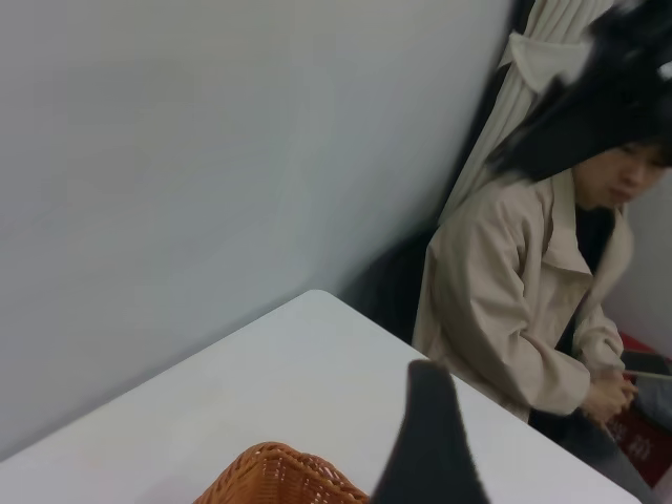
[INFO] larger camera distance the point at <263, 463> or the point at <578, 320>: The point at <578, 320>.
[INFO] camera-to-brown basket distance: 56 centimetres.
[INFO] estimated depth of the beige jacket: 106 centimetres.
